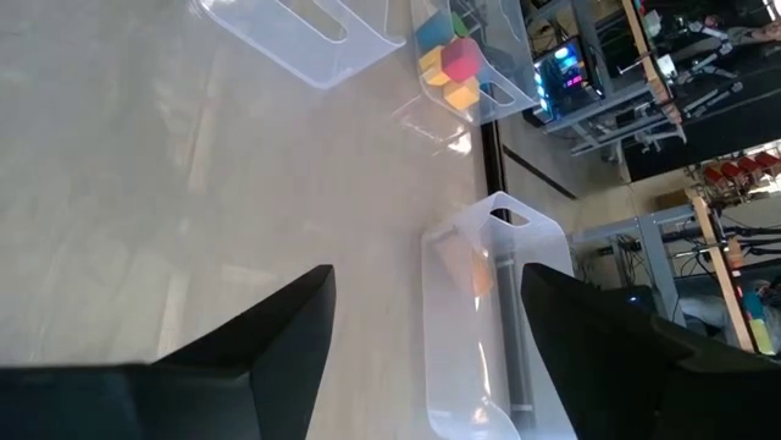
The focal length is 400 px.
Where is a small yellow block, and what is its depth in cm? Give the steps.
Location: (461, 92)
Edge pixels: (444, 98), (479, 90)
Apparent size = √((479 − 444)² + (98 − 90)²) = 36 px
True size ≈ 3.9 cm
Distance from the camera = focal length × true size / apparent size = 400 × 3.9 / 36 = 43.3 cm
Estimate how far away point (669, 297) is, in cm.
243.9
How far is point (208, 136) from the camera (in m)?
0.250
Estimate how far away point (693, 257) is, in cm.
265.4
